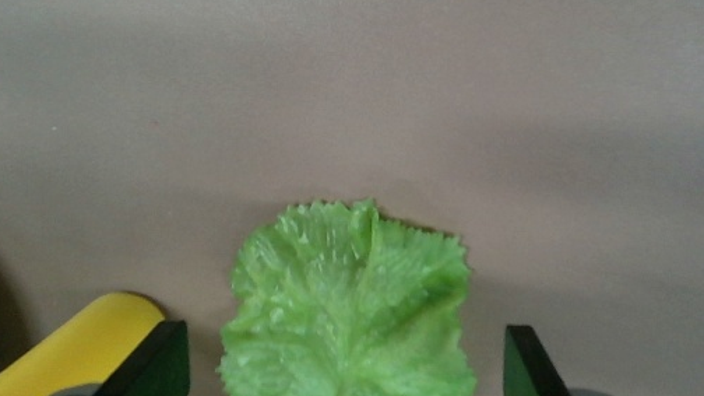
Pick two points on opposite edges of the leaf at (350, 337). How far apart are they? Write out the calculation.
Real span ≈ 10.6 cm
Opposite edges: (224, 343), (459, 332)
Apparent span = √((459 − 224)² + (343 − 332)²) = 235 px
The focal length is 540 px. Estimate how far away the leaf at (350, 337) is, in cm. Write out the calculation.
Depth = focal length × real span ÷ apparent span = 540 × 10.6 ÷ 235 = 24.4 cm
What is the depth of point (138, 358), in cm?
12.7
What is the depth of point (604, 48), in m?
0.22
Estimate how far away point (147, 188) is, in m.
0.26
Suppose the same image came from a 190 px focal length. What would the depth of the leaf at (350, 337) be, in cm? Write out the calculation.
Depth = focal length × real span ÷ apparent span = 190 × 10.6 ÷ 235 = 8.6 cm
